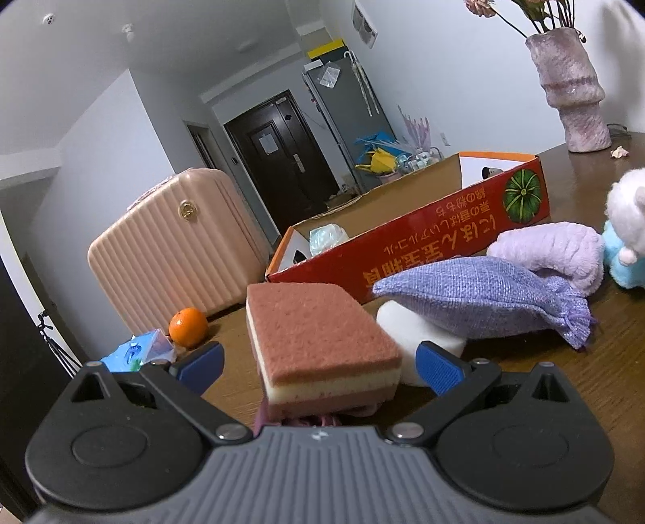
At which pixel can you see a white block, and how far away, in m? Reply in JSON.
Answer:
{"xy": [407, 335], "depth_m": 0.155}

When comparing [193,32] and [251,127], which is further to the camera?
[251,127]

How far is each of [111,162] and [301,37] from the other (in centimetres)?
260.3

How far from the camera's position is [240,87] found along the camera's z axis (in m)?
3.981

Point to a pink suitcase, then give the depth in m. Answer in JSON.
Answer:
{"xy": [173, 250], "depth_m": 0.437}

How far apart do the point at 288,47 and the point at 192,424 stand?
482.5cm

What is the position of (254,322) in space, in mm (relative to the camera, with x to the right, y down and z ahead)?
(-36, 28, 160)

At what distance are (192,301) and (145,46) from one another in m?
2.893

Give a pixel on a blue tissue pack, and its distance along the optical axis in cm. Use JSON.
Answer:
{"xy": [137, 351], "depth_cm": 33.3}

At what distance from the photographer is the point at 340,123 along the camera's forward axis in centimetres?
267.0

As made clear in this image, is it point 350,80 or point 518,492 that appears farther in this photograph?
point 350,80

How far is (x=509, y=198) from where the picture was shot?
0.863ft

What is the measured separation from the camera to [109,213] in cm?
250.2

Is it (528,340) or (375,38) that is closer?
(528,340)

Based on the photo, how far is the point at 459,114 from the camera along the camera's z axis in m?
1.261

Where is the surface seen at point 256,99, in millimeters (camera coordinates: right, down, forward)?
(-998, -2642, 4081)

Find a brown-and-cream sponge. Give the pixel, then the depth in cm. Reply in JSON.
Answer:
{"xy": [319, 343], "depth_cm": 14.4}

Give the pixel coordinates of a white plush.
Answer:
(629,214)

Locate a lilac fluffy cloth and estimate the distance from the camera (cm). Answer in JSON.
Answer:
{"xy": [552, 250], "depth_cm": 15.7}

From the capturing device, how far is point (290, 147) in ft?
14.438

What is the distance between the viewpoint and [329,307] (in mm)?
178

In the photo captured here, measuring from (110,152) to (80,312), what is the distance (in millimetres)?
2075

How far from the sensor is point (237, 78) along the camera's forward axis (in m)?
3.736
